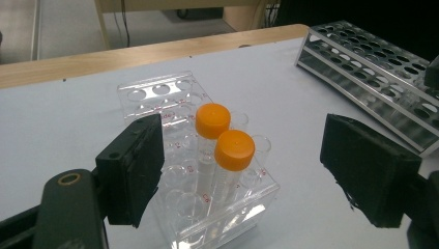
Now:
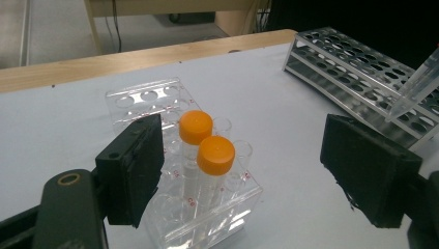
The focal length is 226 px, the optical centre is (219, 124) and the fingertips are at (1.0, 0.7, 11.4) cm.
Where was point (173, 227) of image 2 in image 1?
[187, 224]
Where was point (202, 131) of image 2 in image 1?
[220, 124]
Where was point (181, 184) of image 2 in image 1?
[195, 179]
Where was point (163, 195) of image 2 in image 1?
[175, 191]
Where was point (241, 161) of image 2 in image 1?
[258, 156]
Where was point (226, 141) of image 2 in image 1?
[245, 135]
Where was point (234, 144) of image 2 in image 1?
[253, 139]
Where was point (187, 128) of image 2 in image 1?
[204, 121]
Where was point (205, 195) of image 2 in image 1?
[220, 191]
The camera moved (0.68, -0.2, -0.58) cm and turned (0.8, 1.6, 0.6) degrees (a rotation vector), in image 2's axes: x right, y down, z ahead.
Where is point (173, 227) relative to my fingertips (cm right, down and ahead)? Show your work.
In image 1: (187, 224)
Lens distortion: small
Without the rotation = (187, 224) rotated by (-0.8, -1.6, -0.6) degrees = (181, 229)
Shift in x = 181 - 173 = 8 px, too small to triangulate
Depth by eye: about 14.1 cm
Right of the camera = (x - centre x) * depth / focal length = (173 - 219) * 14.1 / 226 = -2.9 cm
Down from the camera = (y - centre y) * depth / focal length = (227 - 124) * 14.1 / 226 = 6.4 cm
From the fingertips = (right, down, depth) - fingertips = (-2.9, 6.4, 14.1) - (1.0, 0.7, 11.4) = (-3.9, 5.7, 2.7) cm
Between the fingers? no
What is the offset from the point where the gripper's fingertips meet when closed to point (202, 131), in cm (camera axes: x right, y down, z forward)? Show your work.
In image 1: (220, 124)
Lens distortion: small
Without the rotation = (220, 124) rotated by (-0.8, -1.6, -0.6) degrees = (214, 127)
Shift in x = 214 - 202 = 12 px
Pixels from centre = 214 - 219 = -5 px
Depth = (focal length * move right - pixels from centre * move ahead) / shift = (226 * 0.68 - (-5) * (-0.58)) / 12 = (153.68 - 2.9) / 12 = 150.78 / 12 = 12.6 cm
Right of the camera = (x - centre x) * depth / focal length = (202 - 219) * 12.6 / 226 = -0.9 cm
Down from the camera = (y - centre y) * depth / focal length = (131 - 124) * 12.6 / 226 = 0.4 cm
From the fingertips = (right, down, depth) - fingertips = (-0.9, 0.4, 12.6) - (1.0, 0.7, 11.4) = (-1.9, -0.3, 1.2) cm
Between the fingers? maybe
